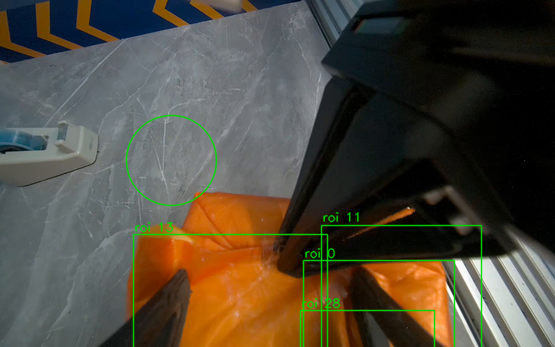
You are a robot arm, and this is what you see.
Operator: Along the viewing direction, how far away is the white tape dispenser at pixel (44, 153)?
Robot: 10.0 inches
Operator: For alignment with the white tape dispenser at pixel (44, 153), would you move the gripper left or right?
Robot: left
